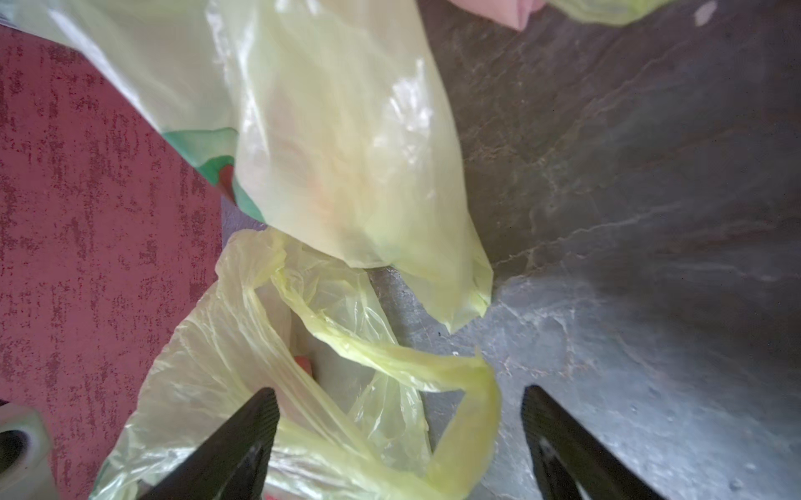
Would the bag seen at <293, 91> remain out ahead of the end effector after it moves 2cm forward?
no
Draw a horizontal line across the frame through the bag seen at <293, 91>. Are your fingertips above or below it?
below
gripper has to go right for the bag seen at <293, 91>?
no
